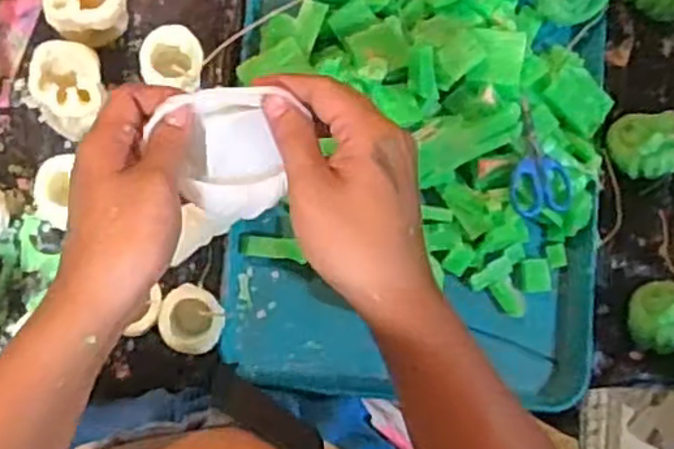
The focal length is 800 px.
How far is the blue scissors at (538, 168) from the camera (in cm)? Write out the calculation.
Edges: (528, 100), (514, 209)
Actual size across the view ~ 9.9 cm
Apparent size = sqrt((528 - 514)**2 + (209 - 100)**2) = 110 px
Depth = focal length * actual size / apparent size = 800 * 9.9 / 110 = 72.0 cm
